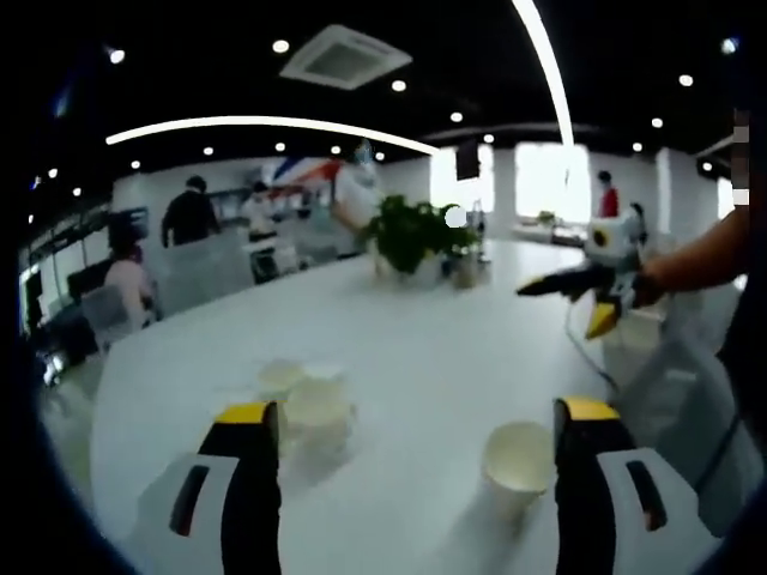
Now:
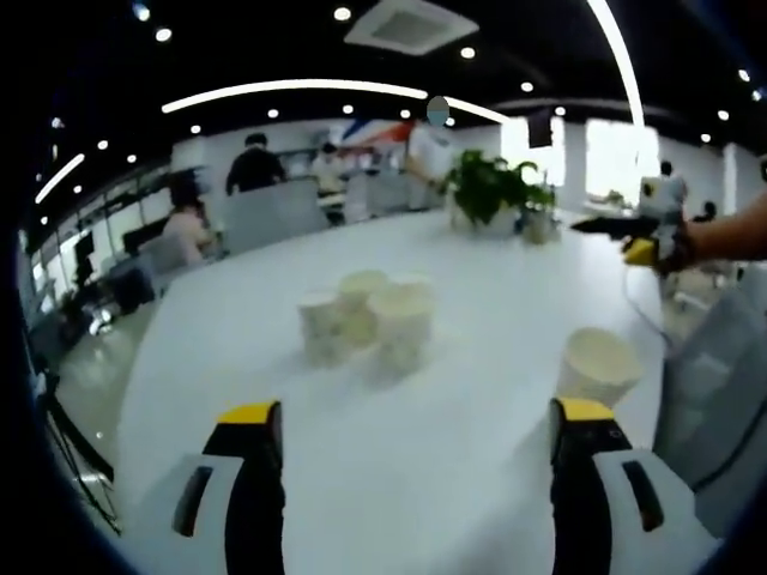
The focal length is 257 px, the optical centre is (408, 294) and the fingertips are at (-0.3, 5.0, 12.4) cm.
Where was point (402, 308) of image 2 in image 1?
[319, 413]
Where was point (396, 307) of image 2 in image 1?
[314, 411]
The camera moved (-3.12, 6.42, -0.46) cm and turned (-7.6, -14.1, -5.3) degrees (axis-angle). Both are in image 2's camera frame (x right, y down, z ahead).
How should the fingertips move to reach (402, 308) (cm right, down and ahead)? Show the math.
In image 1: (319, 413)
Lens distortion: too large to triangulate
Depth by eye ≈ 25.9 cm
Right of the camera = (x − centre x) × depth / focal length = (402 − 408) × 25.9 / 257 = -0.6 cm
Down from the camera = (y − centre y) × depth / focal length = (308 − 294) × 25.9 / 257 = 1.4 cm
Offset = (right, down, depth) − fingertips = (-0.6, 1.4, 25.9) − (-0.3, 5.0, 12.4) = (-0.3, -3.6, 13.5) cm
Between the fingers? no
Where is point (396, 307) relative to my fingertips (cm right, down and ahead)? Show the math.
In image 1: (314, 411)
Lens distortion: too large to triangulate
Depth by eye ≈ 26.3 cm
Right of the camera = (x − centre x) × depth / focal length = (396 − 408) × 26.3 / 257 = -1.2 cm
Down from the camera = (y − centre y) × depth / focal length = (307 − 294) × 26.3 / 257 = 1.3 cm
Offset = (right, down, depth) − fingertips = (-1.2, 1.3, 26.3) − (-0.3, 5.0, 12.4) = (-0.9, -3.7, 13.9) cm
Between the fingers? no
